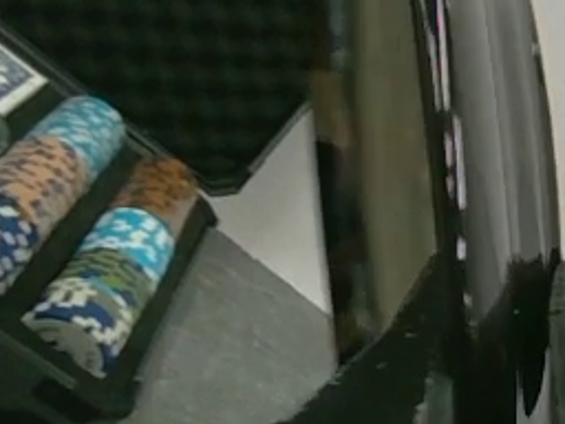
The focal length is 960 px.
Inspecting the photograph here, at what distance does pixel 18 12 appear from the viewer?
586 millimetres

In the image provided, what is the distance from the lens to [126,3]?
596mm

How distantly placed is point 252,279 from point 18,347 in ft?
0.93

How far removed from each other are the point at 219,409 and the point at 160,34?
224mm

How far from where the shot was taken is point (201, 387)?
55.4 centimetres

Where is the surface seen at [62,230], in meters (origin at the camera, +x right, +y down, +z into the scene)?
(-0.095, 0.008, 0.472)

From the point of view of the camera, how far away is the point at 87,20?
594 millimetres

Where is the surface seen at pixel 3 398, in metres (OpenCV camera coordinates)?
(-0.104, 0.072, 0.410)

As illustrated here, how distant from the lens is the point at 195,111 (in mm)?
607

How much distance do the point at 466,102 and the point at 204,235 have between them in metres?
0.45

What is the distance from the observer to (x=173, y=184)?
0.54 m

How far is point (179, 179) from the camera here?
0.55 meters

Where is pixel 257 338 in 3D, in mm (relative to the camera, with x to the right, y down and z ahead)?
(-12, 79, 624)

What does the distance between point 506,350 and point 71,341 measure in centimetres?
33.4

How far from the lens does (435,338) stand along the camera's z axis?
0.343ft

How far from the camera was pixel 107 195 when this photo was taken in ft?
1.70
